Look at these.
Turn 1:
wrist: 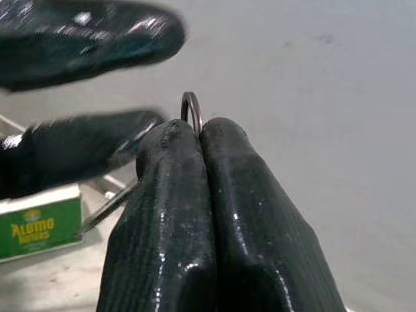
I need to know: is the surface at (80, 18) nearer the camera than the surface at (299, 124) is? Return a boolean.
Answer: true
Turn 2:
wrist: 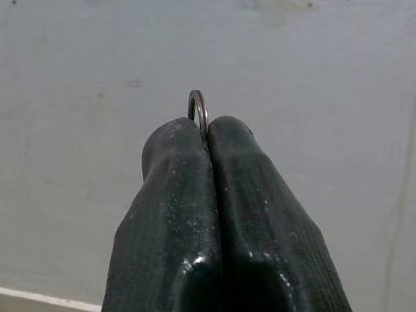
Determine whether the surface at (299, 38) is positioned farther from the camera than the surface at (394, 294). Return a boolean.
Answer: false
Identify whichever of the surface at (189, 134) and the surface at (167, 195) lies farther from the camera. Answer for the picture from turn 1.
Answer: the surface at (189, 134)
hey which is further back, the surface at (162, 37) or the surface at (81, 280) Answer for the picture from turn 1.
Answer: the surface at (81, 280)
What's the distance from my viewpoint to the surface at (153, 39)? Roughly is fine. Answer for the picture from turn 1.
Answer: 114 mm
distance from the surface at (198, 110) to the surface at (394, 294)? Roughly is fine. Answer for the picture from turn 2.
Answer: 875 mm
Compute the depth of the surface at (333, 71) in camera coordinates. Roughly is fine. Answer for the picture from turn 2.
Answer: 669 mm
